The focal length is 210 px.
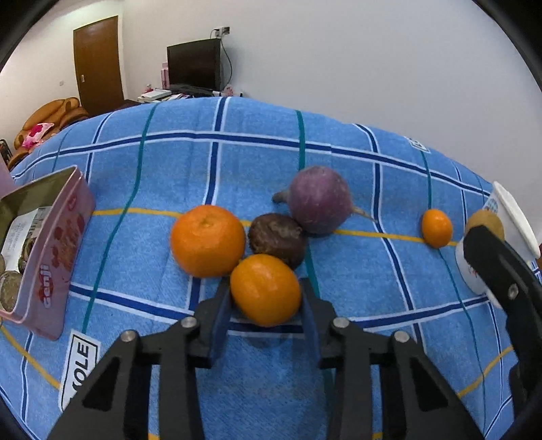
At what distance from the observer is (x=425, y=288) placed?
0.442 feet

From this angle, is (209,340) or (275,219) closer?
(209,340)

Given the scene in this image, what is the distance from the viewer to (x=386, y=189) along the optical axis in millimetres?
178

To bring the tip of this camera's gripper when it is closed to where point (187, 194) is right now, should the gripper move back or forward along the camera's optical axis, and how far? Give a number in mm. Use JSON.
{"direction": "forward", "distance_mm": 41}

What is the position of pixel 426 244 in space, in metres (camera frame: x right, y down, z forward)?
(0.167, 0.014, 0.168)

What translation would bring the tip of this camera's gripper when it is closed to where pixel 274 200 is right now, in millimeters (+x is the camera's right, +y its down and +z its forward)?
(8, -61, 43)

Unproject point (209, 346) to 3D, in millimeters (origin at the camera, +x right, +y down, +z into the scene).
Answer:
(-21, 44, 68)

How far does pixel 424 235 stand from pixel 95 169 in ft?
1.186

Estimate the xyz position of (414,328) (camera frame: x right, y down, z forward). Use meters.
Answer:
(0.111, 0.072, 0.113)

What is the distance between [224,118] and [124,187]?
0.120 metres

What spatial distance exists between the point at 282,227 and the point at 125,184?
162 mm

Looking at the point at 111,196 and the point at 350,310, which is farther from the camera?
the point at 111,196

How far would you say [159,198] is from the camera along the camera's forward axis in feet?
0.547

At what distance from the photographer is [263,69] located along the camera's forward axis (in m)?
1.070

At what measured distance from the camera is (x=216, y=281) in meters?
0.129

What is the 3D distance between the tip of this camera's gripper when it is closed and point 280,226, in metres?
0.039

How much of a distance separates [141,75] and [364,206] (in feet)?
11.433

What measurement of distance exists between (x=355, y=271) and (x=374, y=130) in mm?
158

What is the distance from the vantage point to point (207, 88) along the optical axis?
1.305 meters

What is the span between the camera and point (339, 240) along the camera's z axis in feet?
0.529

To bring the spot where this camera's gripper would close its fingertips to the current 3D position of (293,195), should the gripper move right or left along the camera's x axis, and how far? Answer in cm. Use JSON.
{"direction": "right", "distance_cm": 1.9}

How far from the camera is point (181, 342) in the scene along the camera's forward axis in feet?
0.214

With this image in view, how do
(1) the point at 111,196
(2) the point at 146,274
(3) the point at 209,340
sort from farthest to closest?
(1) the point at 111,196, (2) the point at 146,274, (3) the point at 209,340

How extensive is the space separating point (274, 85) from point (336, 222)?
135.9 cm

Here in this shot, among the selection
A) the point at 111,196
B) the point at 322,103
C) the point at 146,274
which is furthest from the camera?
the point at 322,103

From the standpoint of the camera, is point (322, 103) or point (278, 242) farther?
point (322, 103)

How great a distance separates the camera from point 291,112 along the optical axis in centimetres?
18.3
